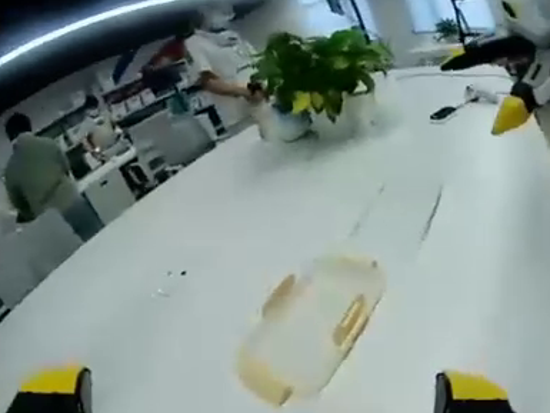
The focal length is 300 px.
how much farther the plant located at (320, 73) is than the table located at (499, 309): 0.468 m
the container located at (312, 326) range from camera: 0.316 m
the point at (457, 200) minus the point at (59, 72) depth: -3.617 m
